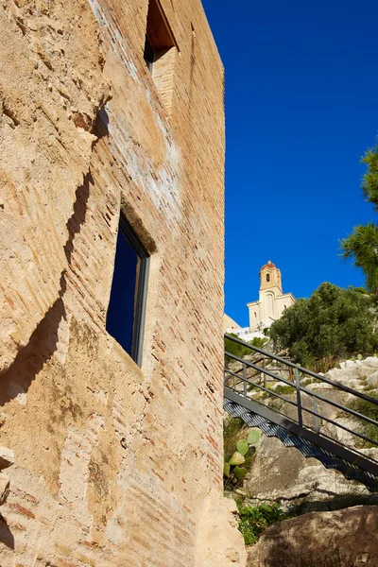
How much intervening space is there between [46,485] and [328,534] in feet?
20.5

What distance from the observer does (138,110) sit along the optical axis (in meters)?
5.68

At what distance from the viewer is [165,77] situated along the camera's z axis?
7.10 meters

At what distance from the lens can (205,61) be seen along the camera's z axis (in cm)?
872

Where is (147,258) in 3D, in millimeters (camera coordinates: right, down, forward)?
(-416, -254, 5613)

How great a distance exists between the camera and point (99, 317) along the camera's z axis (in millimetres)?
4164

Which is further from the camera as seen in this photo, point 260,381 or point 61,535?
point 260,381

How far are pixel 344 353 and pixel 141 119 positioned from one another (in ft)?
77.2

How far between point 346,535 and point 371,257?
14.6 feet

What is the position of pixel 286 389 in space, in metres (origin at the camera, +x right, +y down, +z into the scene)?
(3.68, 4.00, 20.83)

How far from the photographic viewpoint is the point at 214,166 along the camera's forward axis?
8242 mm

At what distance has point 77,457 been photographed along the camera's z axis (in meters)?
3.49

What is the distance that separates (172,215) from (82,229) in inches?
83.7

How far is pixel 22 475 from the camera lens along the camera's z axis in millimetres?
2902

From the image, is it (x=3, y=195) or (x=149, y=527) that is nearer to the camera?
(x=3, y=195)

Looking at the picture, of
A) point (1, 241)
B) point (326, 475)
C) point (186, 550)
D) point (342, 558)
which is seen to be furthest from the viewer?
point (326, 475)

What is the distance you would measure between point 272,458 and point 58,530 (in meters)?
12.9

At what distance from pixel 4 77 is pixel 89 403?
2126 mm

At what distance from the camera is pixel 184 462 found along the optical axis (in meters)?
5.24

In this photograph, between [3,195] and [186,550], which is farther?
[186,550]

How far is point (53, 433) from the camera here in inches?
129

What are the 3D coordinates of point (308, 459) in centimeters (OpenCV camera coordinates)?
(316, 466, 1466)

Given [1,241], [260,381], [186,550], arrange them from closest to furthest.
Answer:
1. [1,241]
2. [186,550]
3. [260,381]
